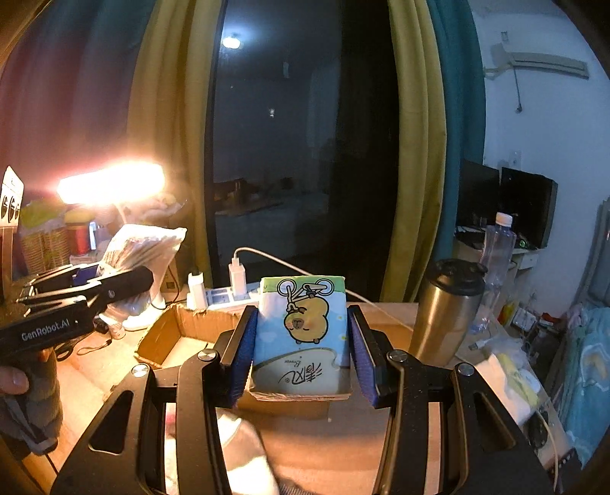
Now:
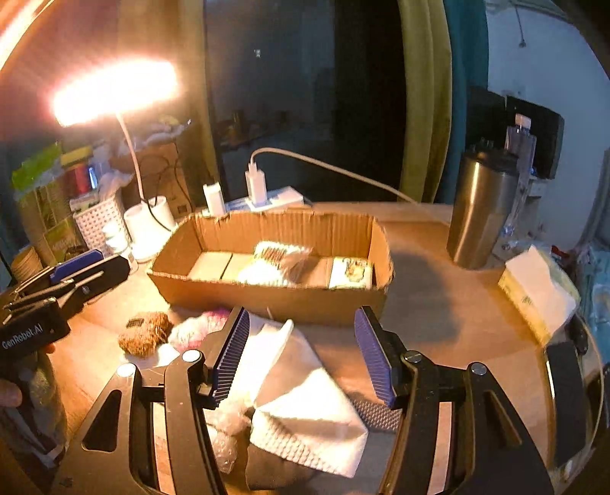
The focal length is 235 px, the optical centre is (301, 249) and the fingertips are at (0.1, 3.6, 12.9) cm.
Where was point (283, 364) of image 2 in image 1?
[233, 447]
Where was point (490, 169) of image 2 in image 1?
[450, 293]
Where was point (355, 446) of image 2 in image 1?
out of view
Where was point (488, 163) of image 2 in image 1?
[449, 287]
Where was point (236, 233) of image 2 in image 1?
[211, 326]
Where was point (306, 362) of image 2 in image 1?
[251, 449]
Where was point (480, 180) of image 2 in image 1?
[439, 303]
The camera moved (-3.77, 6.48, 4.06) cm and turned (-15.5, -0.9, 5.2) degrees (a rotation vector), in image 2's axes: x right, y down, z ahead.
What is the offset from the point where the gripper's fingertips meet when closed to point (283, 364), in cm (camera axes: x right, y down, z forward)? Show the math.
In image 1: (233, 447)
Lens distortion: too large to triangulate
Depth ≈ 18.2 cm
Right of the camera ≈ -1.6 cm
Down from the camera ≈ 9.8 cm
Offset = (right, down, depth) − fingertips = (-1.6, 9.8, 18.2) − (0.1, 3.6, 12.9) = (-1.7, 6.2, 5.3) cm
Between the fingers? no
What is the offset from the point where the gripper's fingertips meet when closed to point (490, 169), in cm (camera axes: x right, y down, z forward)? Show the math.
In image 1: (450, 293)
Lens distortion: too large to triangulate
Depth ≈ 19.5 cm
Right of the camera ≈ 22.0 cm
Down from the camera ≈ -9.3 cm
Offset = (right, down, depth) − fingertips = (22.0, -9.3, 19.5) − (0.1, 3.6, 12.9) = (21.9, -12.9, 6.6) cm
Between the fingers? no
